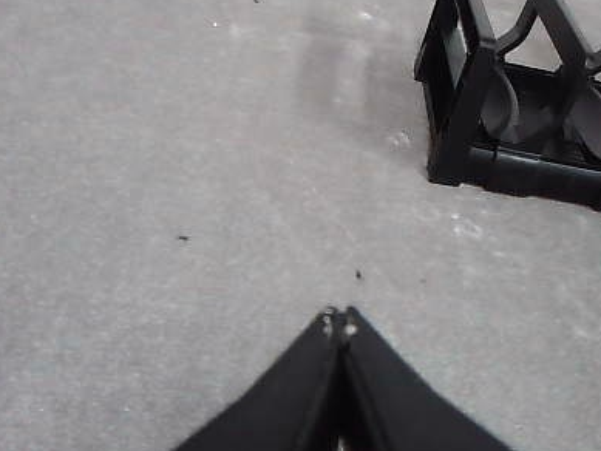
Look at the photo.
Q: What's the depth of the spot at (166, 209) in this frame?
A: 29.9 centimeters
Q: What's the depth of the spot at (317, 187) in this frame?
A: 32.8 centimeters
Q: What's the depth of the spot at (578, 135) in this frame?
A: 37.9 centimeters
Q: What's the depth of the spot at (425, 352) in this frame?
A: 26.5 centimeters
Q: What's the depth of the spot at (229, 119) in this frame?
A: 35.7 centimeters
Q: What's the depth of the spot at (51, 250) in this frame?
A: 27.1 centimeters
